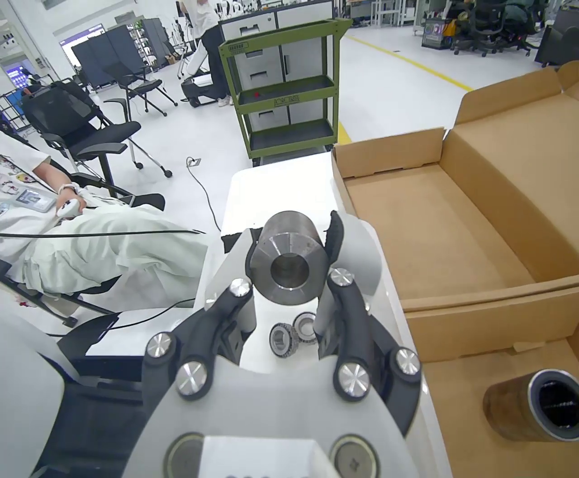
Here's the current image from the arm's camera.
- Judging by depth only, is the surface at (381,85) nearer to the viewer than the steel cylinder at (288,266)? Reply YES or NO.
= NO
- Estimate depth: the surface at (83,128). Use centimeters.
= 158.0
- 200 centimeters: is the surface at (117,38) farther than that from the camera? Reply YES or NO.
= YES
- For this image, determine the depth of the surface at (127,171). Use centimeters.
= 207.5
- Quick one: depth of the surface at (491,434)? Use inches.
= 6.6
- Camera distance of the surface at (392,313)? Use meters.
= 0.175
